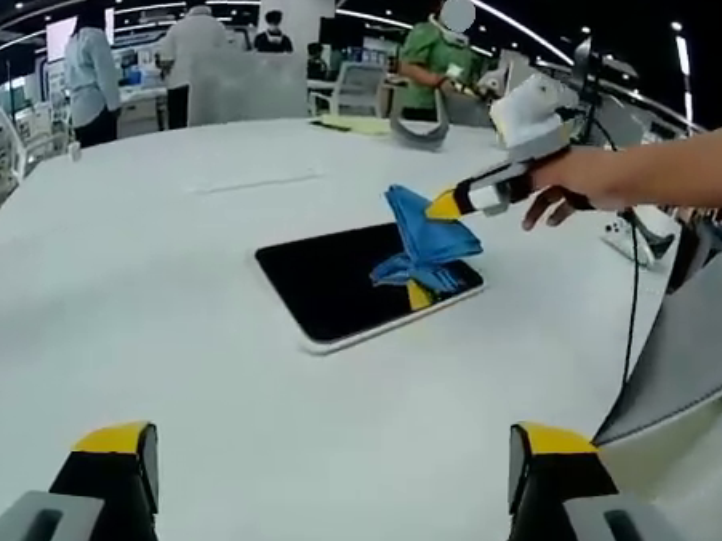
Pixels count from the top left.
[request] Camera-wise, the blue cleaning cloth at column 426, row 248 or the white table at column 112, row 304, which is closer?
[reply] The white table.
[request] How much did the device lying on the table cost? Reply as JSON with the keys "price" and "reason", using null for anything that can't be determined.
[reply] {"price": null, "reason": "The photo does not show what the device cost."}
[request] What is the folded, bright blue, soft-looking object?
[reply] It is a blue cloth.
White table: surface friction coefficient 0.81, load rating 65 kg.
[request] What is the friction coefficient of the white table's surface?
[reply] 0.81
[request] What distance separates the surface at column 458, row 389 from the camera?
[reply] 0.266 m.
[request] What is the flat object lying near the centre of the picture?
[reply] A tablet-like device with a black screen
